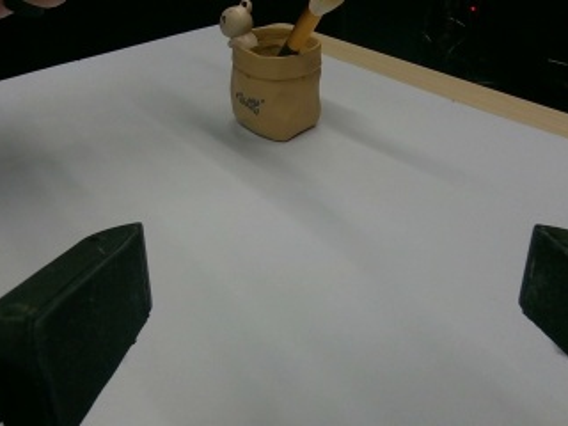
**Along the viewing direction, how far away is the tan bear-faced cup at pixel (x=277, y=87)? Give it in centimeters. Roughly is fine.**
31 centimeters

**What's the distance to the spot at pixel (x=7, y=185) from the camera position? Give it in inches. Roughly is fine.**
12 inches

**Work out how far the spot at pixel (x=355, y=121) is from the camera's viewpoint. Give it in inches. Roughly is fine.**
14 inches

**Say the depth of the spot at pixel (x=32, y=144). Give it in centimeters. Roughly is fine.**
36 centimeters

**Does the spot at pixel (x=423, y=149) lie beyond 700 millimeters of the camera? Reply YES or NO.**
NO

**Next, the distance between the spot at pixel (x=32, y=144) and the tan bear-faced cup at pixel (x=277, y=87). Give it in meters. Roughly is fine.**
0.23 meters

